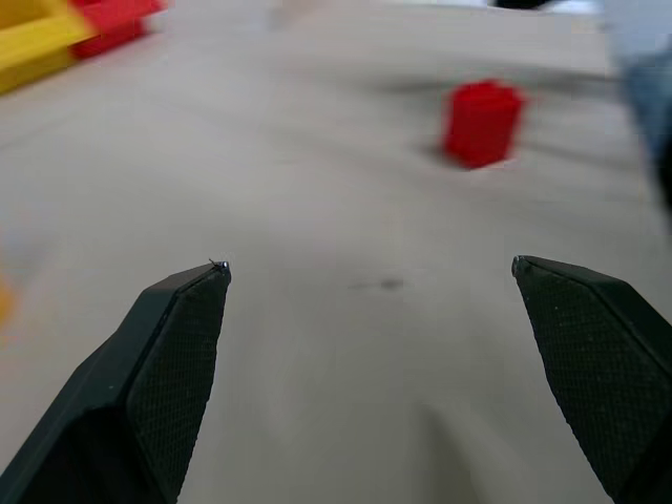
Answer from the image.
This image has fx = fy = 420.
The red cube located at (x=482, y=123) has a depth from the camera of 21.8 cm.
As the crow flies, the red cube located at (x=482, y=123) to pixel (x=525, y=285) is 14.5 cm.
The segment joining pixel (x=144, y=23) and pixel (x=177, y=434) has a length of 52.1 cm.
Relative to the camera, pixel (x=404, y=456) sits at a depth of 11.8 cm.
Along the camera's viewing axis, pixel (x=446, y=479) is 11.3 cm out.
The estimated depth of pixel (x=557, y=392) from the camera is 8.4 cm.
